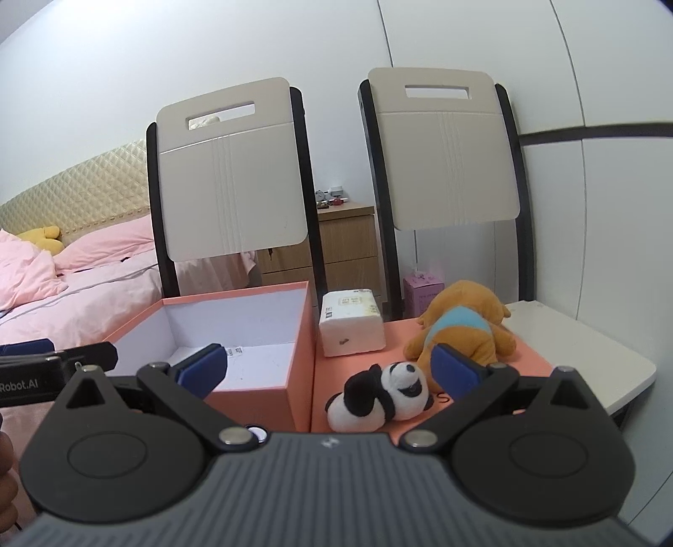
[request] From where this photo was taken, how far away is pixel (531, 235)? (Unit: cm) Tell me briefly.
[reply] From where the picture was taken, pixel (531, 235) is about 57 centimetres away.
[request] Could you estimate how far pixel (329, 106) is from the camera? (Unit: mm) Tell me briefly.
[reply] The range from the camera to pixel (329, 106) is 1320 millimetres.
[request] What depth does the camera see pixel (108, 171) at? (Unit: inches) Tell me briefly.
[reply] The camera is separated from pixel (108, 171) by 47 inches.
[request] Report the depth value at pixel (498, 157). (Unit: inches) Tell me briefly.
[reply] The camera is separated from pixel (498, 157) by 22 inches.
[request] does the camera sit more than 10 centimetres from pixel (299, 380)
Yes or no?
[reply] Yes.
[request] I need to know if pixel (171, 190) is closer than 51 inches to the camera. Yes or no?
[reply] Yes.
